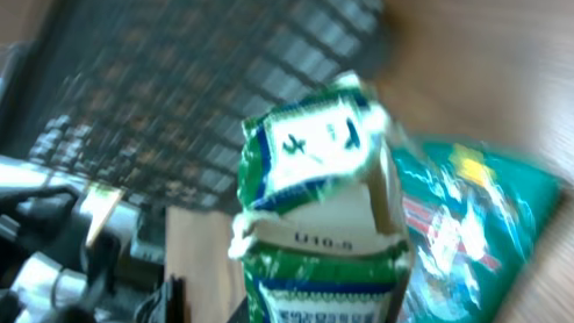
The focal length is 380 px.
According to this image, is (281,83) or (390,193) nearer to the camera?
(390,193)

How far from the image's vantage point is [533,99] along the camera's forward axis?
9.21 inches

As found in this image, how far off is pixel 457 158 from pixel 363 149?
203 millimetres

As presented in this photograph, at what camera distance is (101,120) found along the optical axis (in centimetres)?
37.4

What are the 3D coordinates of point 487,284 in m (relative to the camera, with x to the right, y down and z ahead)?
(0.108, 0.066, 0.193)

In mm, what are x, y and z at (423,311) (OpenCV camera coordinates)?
(81, 89, 213)

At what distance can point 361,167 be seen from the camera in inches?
2.42

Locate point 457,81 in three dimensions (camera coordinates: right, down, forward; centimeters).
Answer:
(13.8, -6.4, 29.7)

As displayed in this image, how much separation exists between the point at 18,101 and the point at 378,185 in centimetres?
38.3

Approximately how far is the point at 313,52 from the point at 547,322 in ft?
0.944

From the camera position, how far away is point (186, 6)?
32.1 centimetres

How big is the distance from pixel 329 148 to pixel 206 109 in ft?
1.102

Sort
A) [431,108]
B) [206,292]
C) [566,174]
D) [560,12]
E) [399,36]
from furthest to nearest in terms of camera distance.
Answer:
1. [206,292]
2. [399,36]
3. [431,108]
4. [560,12]
5. [566,174]

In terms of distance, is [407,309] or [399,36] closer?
[407,309]

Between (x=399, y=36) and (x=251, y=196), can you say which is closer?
(x=251, y=196)

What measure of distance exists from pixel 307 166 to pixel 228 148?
36.4 cm

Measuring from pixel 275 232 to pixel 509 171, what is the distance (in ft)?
0.652

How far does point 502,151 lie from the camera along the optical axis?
9.25 inches

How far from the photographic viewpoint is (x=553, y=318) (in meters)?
0.171

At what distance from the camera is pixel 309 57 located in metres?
0.370

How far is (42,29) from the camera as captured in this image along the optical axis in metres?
0.308

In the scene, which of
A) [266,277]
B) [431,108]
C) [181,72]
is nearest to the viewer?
[266,277]

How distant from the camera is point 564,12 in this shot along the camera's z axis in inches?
9.67
